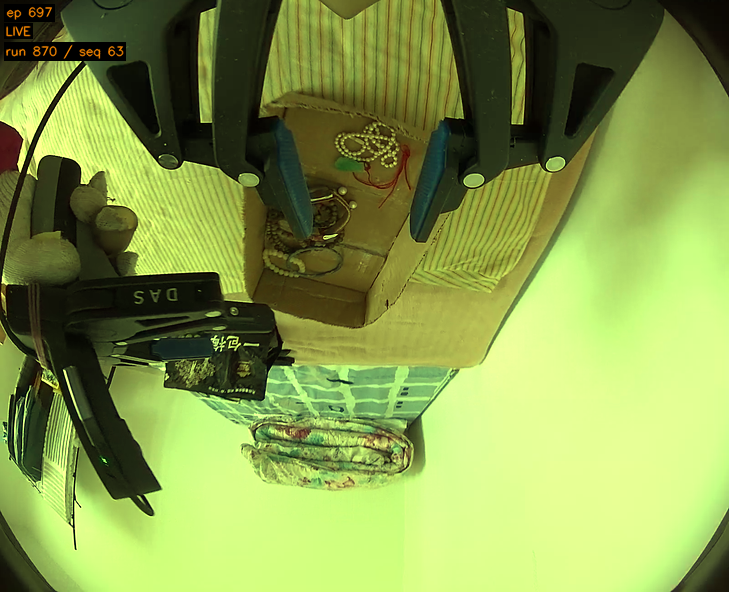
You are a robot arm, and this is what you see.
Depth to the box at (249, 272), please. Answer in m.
0.315m
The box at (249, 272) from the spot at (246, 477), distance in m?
1.602m
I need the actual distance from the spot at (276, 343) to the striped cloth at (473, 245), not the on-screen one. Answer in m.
0.389m
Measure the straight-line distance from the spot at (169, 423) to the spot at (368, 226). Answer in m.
2.032m
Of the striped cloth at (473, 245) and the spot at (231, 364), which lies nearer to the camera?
The striped cloth at (473, 245)
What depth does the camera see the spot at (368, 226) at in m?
0.316m
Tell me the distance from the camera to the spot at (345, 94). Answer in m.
0.199m
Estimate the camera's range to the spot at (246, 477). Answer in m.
1.351m
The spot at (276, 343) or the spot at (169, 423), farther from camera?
The spot at (169, 423)
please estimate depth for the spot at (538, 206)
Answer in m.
0.274m
